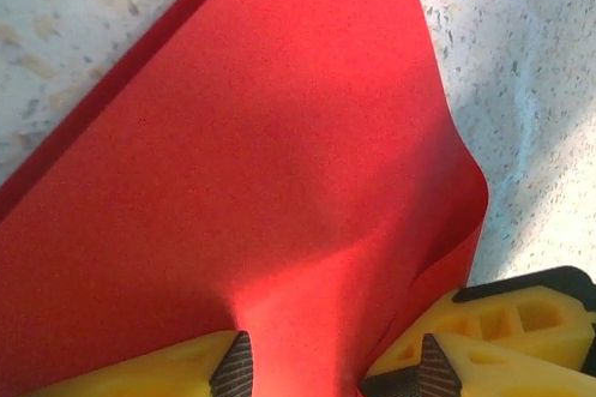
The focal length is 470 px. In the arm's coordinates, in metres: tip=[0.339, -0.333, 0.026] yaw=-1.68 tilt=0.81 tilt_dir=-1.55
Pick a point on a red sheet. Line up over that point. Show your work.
Red sheet: at (274, 180)
Spot straight below the gripper: (288, 322)
Error right in the picture ≈ -0.003 m
Error up in the picture ≈ 0.034 m
Picture right, in the arm's axes = (cos(yaw), sin(yaw)) = (cos(-1.68), sin(-1.68)) = (-0.109, -0.994)
Picture up, in the arm's axes = (-sin(yaw), cos(yaw)) = (0.994, -0.109)
Move = error right × picture right + error up × picture up = -0.003 × (-0.109, -0.994) + 0.034 × (0.994, -0.109) = (0.034, -0.001) m
Goal = tip + move = (0.339, -0.333) + (0.034, -0.001) = (0.373, -0.334) m
Distance to move = √(0.034² + (-0.001)²) = 0.034 m
Lined up to begin with (within 0.02 m)? 0.034 ≥ 0.02, so no
